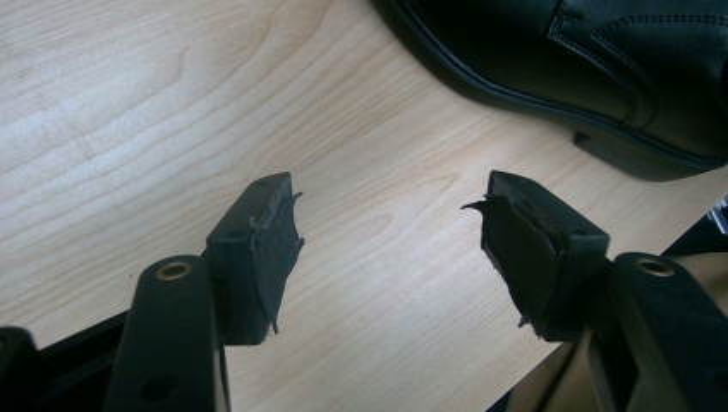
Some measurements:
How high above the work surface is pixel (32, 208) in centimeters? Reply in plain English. Relative to the work surface, the height of pixel (32, 208) is 0.0 centimetres.
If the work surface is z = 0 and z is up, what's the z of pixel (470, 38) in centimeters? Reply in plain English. Measured up from the work surface, pixel (470, 38) is at 3.5 centimetres.
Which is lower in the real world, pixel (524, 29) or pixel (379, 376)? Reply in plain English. Of pixel (524, 29) and pixel (379, 376), pixel (379, 376) is lower.
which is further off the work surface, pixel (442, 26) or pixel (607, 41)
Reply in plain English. The one that's higher is pixel (607, 41).
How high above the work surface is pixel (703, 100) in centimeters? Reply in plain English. Pixel (703, 100) is 7.7 centimetres above the work surface.
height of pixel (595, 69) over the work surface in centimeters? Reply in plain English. Relative to the work surface, the height of pixel (595, 69) is 6.0 centimetres.
